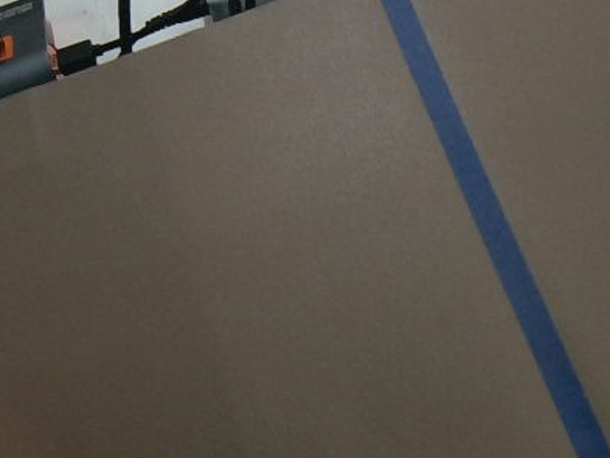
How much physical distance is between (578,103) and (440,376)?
0.340ft

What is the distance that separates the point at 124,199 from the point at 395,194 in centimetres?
9.2

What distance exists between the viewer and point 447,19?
0.839ft

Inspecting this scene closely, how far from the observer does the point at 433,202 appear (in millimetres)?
238

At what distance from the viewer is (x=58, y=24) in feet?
1.259

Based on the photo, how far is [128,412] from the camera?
22.6 centimetres

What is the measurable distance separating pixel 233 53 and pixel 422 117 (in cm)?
7.2

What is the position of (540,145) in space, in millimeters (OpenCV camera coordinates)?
(79, -28, 240)

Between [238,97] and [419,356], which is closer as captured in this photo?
[419,356]

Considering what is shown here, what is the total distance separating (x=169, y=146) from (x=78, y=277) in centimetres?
5.4

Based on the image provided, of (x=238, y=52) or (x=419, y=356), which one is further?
(x=238, y=52)

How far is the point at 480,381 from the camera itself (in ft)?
0.725

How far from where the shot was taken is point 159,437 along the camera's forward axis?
22.3 centimetres

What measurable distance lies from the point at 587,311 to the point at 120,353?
0.148 metres

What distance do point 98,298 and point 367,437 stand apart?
0.098 meters

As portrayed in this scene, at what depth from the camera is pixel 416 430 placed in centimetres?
21.8

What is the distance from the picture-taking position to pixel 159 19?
350mm

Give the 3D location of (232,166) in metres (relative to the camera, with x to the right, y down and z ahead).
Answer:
(-0.025, -0.021, 0.247)

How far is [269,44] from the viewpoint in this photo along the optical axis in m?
0.259

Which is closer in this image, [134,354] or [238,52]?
[134,354]

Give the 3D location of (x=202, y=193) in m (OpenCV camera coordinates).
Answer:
(-0.035, -0.012, 0.245)
